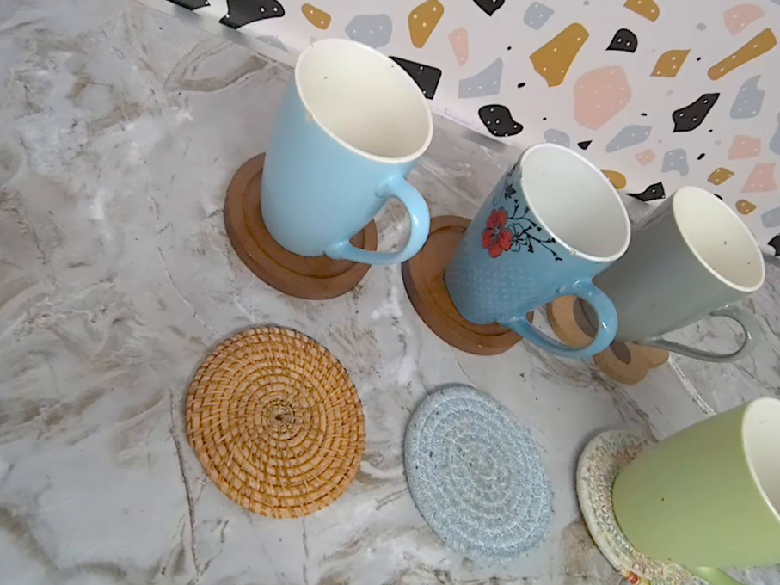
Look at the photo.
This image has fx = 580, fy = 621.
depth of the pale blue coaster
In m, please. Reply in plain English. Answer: Roughly 0.366 m from the viewpoint.
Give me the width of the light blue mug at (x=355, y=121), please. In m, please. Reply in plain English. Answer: It's about 0.082 m across.
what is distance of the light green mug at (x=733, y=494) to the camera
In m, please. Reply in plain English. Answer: 0.315 m or so.
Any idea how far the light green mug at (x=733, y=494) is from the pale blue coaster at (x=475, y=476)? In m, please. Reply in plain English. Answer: 0.137 m or so.
